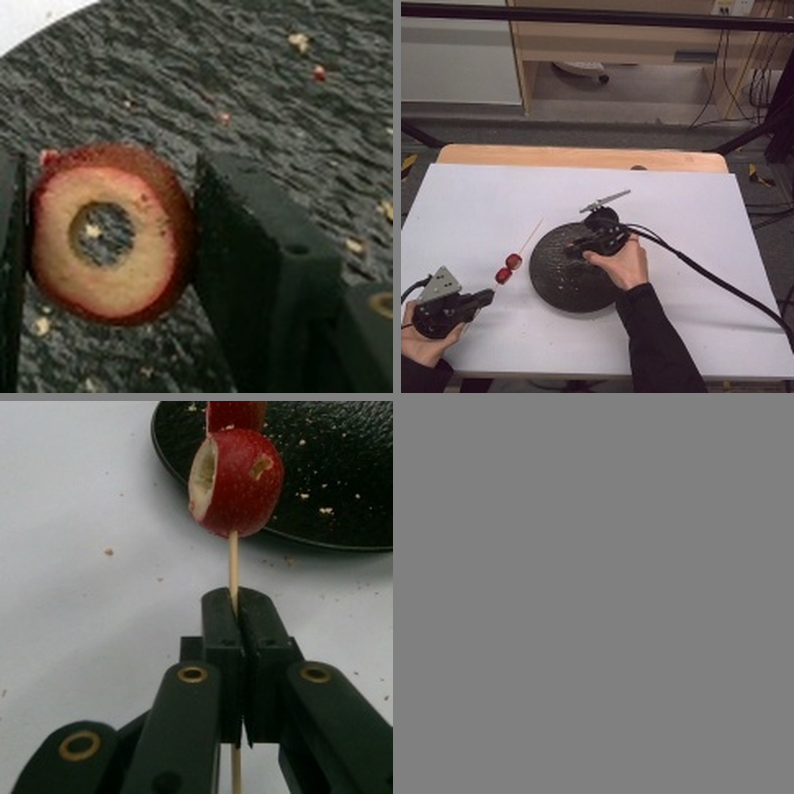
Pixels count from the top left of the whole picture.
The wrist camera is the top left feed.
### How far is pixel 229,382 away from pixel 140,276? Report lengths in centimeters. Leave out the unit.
8.7

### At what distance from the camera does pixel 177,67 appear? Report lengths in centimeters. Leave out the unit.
18.4

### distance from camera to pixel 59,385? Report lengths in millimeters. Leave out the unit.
165

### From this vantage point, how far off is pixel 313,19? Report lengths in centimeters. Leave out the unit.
18.0

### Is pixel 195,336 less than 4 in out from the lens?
No.

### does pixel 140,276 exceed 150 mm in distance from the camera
No.

